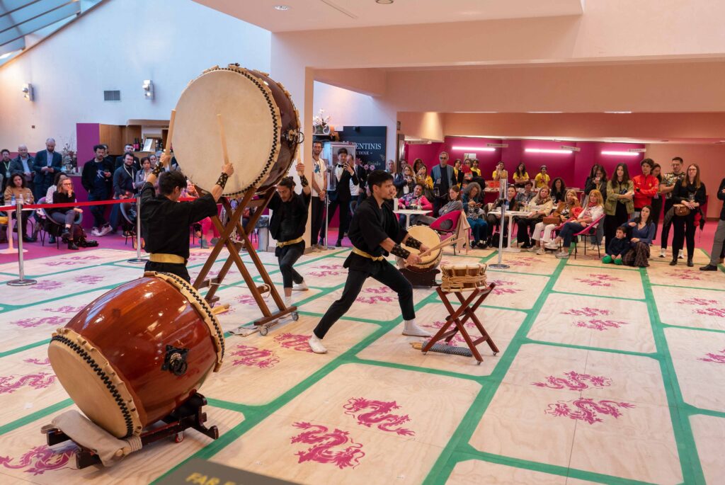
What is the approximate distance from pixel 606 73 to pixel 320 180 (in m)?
5.61

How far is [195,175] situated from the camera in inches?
196

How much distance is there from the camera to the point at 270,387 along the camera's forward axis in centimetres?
412

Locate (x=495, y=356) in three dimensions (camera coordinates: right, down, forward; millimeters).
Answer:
(1039, 892, 4926)

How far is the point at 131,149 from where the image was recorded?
1246 cm

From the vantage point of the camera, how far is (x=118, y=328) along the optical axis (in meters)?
2.95

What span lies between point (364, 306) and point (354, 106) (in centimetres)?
779

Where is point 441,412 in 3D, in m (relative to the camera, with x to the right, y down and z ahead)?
(0.48, 1.03, 3.80)

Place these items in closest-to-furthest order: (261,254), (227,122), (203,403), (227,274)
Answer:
(203,403)
(227,122)
(227,274)
(261,254)

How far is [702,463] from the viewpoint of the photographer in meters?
3.26

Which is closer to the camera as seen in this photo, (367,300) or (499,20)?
(367,300)

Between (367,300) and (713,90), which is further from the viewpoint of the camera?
(713,90)

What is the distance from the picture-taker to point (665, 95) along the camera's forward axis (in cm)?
1094

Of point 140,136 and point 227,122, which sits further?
point 140,136

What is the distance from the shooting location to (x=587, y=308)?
6688 millimetres

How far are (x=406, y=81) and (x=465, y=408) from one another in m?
10.1

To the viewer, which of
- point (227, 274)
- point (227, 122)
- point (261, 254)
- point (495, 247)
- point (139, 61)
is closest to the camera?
point (227, 122)

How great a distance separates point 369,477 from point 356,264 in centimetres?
210

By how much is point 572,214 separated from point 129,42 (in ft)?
36.9

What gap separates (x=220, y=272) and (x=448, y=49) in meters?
4.86

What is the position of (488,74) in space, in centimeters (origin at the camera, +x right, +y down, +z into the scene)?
(246, -327, 1227)

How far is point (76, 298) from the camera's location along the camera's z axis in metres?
6.34

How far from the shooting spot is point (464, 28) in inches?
329
